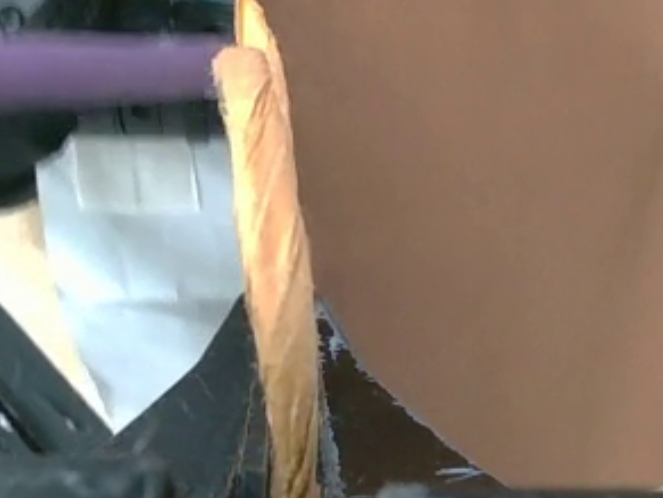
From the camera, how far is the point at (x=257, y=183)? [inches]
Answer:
roughly 3.6 in
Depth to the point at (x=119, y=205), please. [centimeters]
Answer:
roughly 26.9 cm
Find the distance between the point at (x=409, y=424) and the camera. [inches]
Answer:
roughly 3.7 in
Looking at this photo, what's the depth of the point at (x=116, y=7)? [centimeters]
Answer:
roughly 21.5 cm
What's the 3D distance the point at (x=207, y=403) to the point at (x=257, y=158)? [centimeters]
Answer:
roughly 2.6 cm
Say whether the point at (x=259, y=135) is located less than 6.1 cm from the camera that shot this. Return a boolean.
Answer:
false
